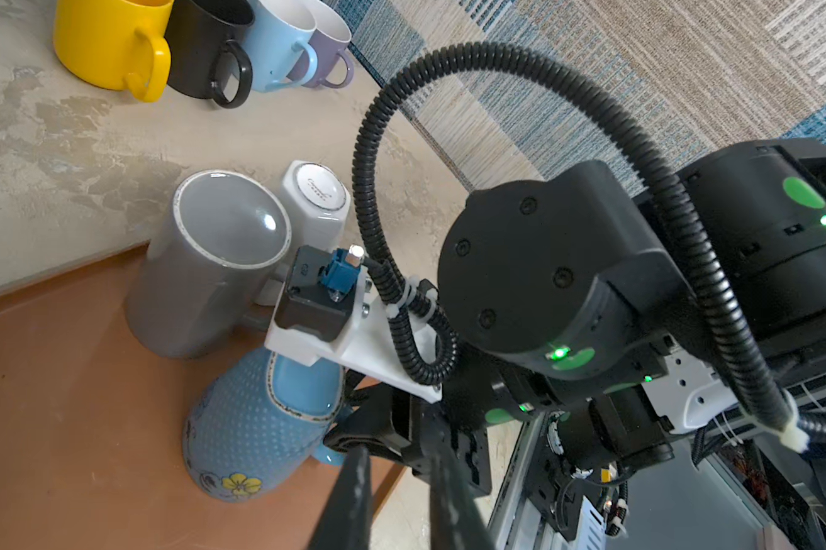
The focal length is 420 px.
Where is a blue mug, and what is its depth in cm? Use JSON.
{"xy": [260, 419], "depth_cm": 23.7}
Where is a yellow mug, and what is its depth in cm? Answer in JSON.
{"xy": [117, 24], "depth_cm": 36.0}
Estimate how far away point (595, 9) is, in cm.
62.9
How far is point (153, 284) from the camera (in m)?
0.275
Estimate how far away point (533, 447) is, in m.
0.489
